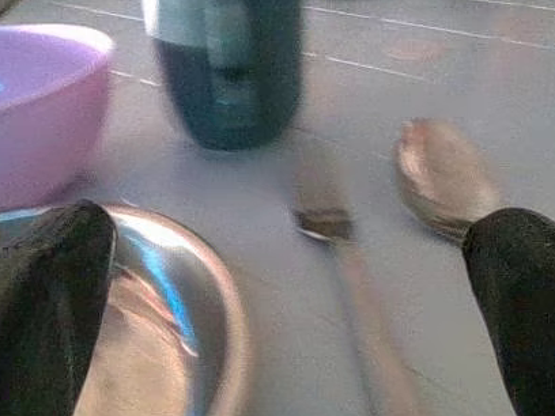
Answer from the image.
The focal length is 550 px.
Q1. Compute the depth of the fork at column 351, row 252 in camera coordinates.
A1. Around 0.213 m.

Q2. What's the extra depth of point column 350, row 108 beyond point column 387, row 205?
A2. Around 0.087 m.

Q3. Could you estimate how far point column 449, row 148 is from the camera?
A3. Around 0.241 m.

